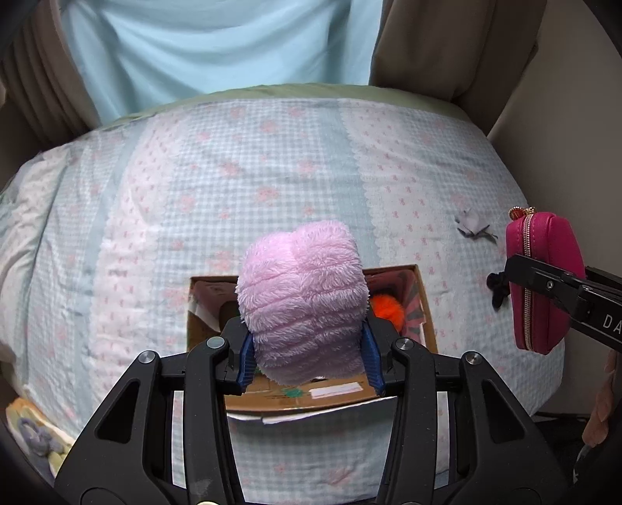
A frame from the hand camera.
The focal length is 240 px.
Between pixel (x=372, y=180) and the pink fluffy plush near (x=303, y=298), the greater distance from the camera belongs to pixel (x=372, y=180).
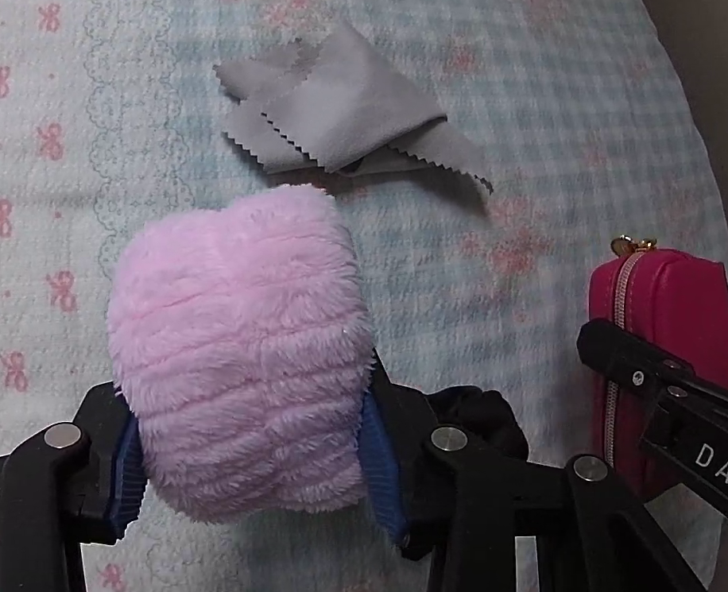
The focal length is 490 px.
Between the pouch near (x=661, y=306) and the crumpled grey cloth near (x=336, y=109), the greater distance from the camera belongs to the crumpled grey cloth.
